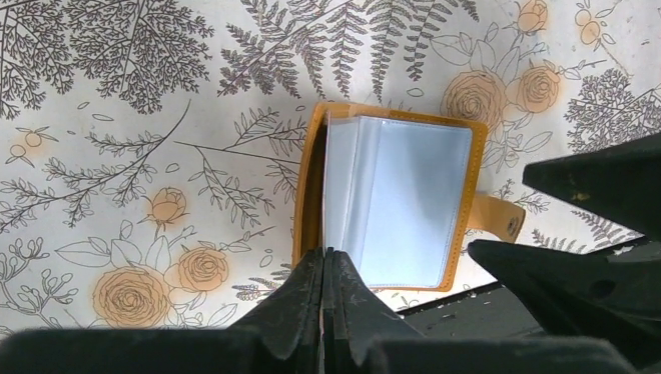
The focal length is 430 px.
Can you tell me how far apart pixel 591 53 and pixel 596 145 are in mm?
55

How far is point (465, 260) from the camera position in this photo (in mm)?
265

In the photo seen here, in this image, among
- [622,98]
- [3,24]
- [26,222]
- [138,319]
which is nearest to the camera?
[3,24]

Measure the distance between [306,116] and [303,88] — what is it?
0.014 m

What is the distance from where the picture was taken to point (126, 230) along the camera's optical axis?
220 mm

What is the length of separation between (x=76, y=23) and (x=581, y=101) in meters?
0.270

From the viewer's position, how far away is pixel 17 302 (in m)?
0.218

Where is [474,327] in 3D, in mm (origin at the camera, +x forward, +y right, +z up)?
(279, 95, -93)

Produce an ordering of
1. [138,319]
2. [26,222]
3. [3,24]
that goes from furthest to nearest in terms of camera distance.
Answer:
[138,319] > [26,222] > [3,24]

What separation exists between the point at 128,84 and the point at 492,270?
0.190 m

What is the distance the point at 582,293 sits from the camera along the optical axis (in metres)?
0.144

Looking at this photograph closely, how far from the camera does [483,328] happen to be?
0.280 m

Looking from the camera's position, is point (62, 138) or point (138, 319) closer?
point (62, 138)

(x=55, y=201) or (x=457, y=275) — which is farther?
(x=457, y=275)

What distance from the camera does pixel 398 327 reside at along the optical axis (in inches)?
3.11

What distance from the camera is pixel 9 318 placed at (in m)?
0.219

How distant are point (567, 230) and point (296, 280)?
0.762 feet

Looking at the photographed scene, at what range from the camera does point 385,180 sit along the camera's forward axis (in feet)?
0.752

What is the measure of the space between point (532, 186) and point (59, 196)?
9.36 inches

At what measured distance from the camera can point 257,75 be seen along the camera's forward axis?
21.6 centimetres

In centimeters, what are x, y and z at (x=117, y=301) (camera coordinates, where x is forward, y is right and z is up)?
(22.8, -11.4, -6.2)

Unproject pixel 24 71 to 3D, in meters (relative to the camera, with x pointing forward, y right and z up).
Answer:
(0.195, -0.138, 0.052)
